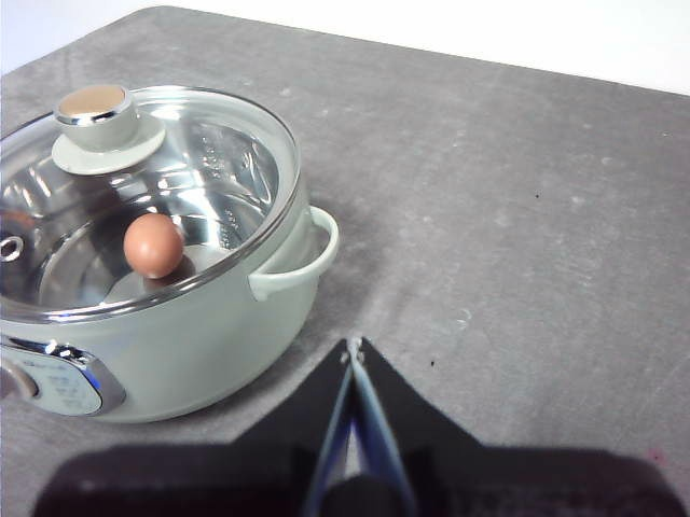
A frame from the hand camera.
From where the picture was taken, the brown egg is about 36.0cm away.
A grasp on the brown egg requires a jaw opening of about 4.4cm.
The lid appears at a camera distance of 41.1cm.
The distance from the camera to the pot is 29.6cm.
